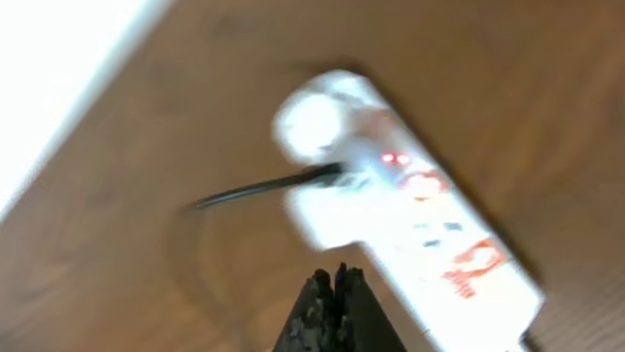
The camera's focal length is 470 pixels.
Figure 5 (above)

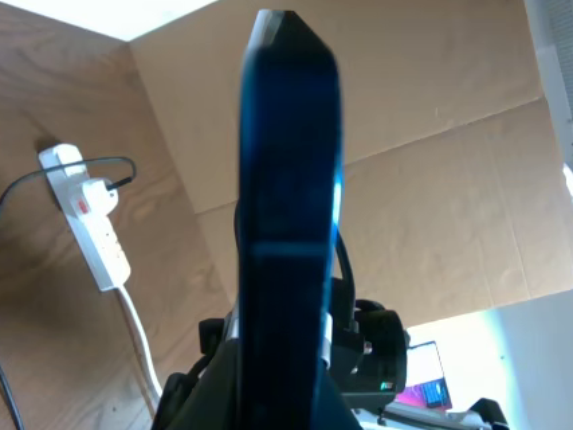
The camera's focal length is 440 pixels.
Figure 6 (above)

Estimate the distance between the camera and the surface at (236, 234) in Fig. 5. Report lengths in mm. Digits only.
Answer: 411
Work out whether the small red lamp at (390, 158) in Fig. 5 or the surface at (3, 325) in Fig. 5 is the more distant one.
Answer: surface at (3, 325) in Fig. 5
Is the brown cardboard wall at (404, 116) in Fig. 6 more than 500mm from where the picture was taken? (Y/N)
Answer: Y.
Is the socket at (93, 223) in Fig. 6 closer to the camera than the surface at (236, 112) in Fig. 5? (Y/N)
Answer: N.
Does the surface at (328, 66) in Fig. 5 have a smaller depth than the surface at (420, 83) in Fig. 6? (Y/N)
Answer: Y.
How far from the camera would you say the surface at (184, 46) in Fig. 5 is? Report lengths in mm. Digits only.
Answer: 449
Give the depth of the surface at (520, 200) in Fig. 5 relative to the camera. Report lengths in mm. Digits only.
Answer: 295
